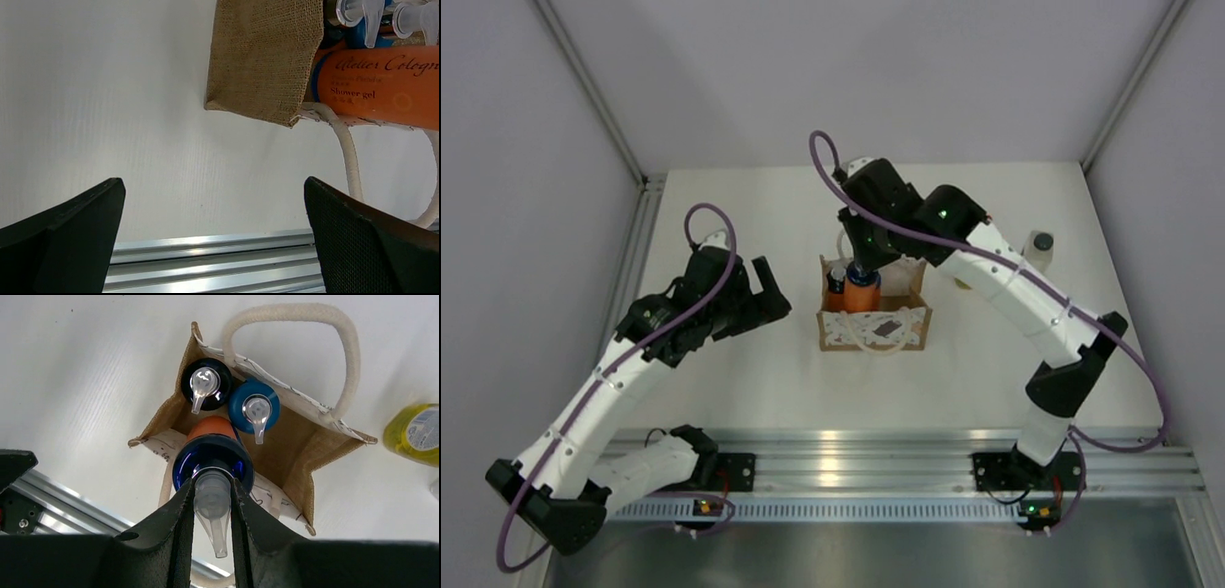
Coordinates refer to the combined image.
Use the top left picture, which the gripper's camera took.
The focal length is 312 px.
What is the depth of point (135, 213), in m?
0.36
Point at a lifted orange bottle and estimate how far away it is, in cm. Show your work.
Location: (396, 85)
Edge pixels: (384, 48), (384, 120)
Apparent size = 120 - 48 = 72 px
Physical size ≈ 5.0 cm
Distance = focal length × physical size / apparent size = 312 × 5.0 / 72 = 21.7 cm
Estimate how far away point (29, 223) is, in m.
0.09
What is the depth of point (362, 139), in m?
0.48
